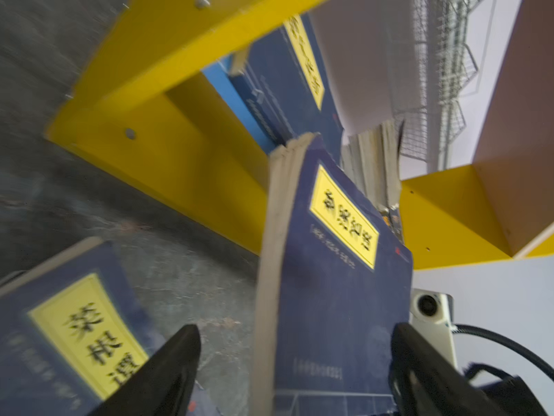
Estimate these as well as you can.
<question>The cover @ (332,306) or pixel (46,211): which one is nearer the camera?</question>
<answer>The cover @ (332,306), I think.</answer>
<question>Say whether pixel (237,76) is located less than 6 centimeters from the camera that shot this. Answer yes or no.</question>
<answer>No.</answer>
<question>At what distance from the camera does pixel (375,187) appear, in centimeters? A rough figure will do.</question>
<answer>About 35 centimeters from the camera.</answer>
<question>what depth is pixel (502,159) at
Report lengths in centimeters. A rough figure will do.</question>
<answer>Pixel (502,159) sits about 37 centimeters away.</answer>
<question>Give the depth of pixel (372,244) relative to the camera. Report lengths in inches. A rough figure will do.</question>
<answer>That's 7 inches.</answer>
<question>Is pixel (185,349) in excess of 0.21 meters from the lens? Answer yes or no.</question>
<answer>No.</answer>
